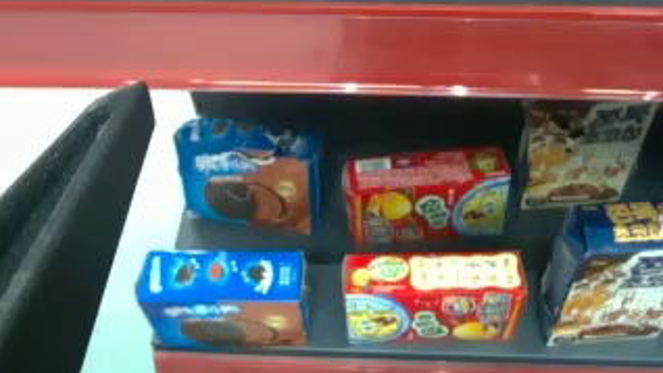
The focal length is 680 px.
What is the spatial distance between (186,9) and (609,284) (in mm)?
394

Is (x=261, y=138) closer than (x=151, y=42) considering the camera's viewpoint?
No

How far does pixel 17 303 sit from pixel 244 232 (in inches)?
24.89

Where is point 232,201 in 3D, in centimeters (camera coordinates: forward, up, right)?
(69.2, -1.4, -9.8)

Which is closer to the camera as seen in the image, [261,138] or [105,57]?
[105,57]

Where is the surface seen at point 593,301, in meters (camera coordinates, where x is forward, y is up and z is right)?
(0.554, -0.092, 0.209)

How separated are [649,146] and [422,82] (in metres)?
0.461

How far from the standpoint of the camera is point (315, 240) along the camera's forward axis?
2.306ft

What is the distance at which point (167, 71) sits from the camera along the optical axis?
31.6cm

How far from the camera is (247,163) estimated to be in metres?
0.656

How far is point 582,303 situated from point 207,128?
1.218 ft

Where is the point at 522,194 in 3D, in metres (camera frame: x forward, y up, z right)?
(0.668, -0.008, 0.184)

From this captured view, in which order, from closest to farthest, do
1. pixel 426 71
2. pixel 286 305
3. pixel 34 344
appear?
1. pixel 34 344
2. pixel 426 71
3. pixel 286 305

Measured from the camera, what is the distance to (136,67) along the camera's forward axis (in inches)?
12.44

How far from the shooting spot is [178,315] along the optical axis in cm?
60.7

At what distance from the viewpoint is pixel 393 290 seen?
588 millimetres

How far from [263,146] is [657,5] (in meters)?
0.418

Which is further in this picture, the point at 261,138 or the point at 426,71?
the point at 261,138

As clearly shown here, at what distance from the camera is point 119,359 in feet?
3.908

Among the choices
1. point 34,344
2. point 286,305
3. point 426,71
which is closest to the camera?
point 34,344

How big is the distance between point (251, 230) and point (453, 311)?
0.226 metres

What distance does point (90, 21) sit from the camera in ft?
1.004

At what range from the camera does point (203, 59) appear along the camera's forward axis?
310 mm
